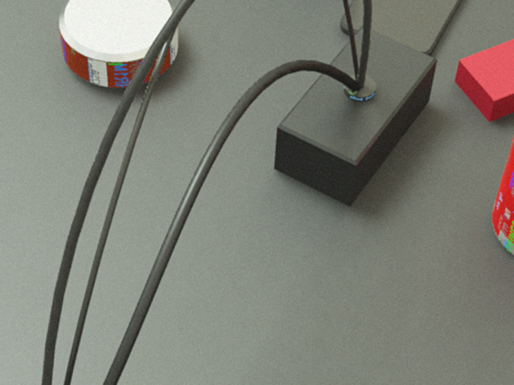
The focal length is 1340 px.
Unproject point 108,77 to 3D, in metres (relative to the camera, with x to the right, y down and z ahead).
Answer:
(-0.105, -0.082, 0.949)

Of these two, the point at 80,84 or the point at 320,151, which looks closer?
the point at 320,151

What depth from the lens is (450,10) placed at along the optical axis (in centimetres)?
101.4

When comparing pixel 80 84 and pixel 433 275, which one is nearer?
pixel 433 275

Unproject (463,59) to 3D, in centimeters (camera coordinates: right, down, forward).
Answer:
(14.8, -9.6, 96.2)

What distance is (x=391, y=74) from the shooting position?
91.6cm

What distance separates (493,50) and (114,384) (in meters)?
0.413

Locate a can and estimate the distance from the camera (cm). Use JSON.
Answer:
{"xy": [112, 38], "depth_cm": 94.6}

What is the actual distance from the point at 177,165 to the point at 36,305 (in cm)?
14.5

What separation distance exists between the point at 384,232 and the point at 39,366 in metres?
0.243

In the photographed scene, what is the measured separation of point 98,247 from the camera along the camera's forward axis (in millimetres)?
636

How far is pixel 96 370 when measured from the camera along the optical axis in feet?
2.677

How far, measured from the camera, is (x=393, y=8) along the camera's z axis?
1014mm

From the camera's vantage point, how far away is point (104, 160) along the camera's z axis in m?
0.643

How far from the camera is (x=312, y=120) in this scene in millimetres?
887

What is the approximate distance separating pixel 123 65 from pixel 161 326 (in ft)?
0.670

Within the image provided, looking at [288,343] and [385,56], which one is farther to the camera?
[385,56]

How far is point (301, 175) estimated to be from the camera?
0.906m
